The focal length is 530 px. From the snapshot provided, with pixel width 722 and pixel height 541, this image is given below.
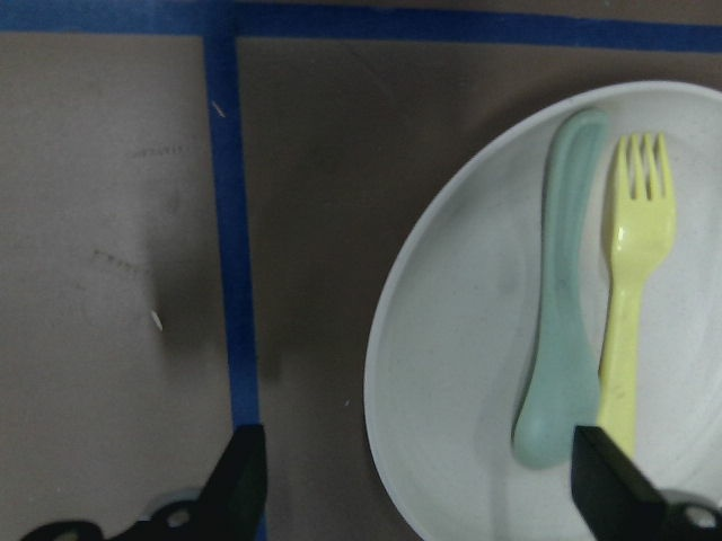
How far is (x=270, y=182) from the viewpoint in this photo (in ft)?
0.61

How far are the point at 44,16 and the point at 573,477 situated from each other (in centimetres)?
20.1

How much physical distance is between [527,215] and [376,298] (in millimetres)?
67

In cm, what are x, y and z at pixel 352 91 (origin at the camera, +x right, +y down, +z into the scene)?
(-0.6, -6.1, 18.1)

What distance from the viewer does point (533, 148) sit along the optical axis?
194 millimetres

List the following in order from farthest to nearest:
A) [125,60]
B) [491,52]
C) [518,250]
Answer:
[518,250]
[491,52]
[125,60]

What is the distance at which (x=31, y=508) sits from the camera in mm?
200

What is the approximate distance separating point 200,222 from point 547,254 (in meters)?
0.13

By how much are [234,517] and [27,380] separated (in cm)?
12.3

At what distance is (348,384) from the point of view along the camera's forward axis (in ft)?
0.70

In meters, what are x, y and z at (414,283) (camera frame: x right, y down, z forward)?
(0.017, 0.005, 0.205)

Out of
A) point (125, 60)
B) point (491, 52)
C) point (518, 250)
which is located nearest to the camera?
point (125, 60)

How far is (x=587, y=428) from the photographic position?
0.14m

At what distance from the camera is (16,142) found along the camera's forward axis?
0.541 feet

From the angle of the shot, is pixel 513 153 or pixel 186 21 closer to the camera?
pixel 186 21

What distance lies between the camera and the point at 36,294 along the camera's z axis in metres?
0.18

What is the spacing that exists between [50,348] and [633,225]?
21.8cm

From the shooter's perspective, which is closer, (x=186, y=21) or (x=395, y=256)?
(x=186, y=21)

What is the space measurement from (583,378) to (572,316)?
2.9 cm

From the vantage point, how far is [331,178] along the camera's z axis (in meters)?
0.19

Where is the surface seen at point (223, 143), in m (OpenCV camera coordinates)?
(-0.050, -0.043, 0.178)

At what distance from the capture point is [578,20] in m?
0.19
